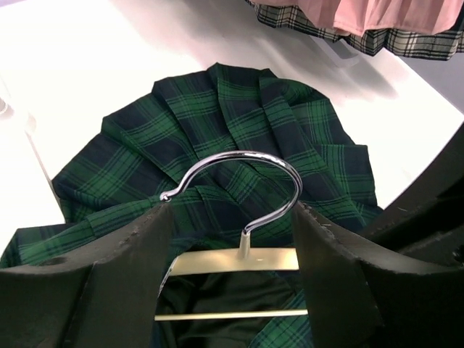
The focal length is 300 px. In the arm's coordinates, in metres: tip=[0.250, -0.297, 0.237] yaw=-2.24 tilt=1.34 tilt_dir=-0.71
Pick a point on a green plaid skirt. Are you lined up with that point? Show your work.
Green plaid skirt: at (197, 115)
Where the gripper would land if lowered vertically: (203, 272)
Gap right in the image ≈ -0.019 m
Gap up in the image ≈ 0.182 m
Image right, in the arm's axes = (cos(yaw), sin(yaw)) = (cos(-2.24), sin(-2.24)) = (-0.620, -0.784)
Image up, in the arm's axes = (-sin(yaw), cos(yaw)) = (0.784, -0.620)
Move = gap right * image right + gap up * image up = -0.019 * (-0.620, -0.784) + 0.182 * (0.784, -0.620) = (0.154, -0.098) m
Goal = tip + move = (0.250, -0.297) + (0.154, -0.098) = (0.404, -0.395) m
Distance to move = sqrt(0.154^2 + (-0.098)^2) = 0.183 m
Lined up (within 0.02 m)? 0.183 >= 0.02, so no
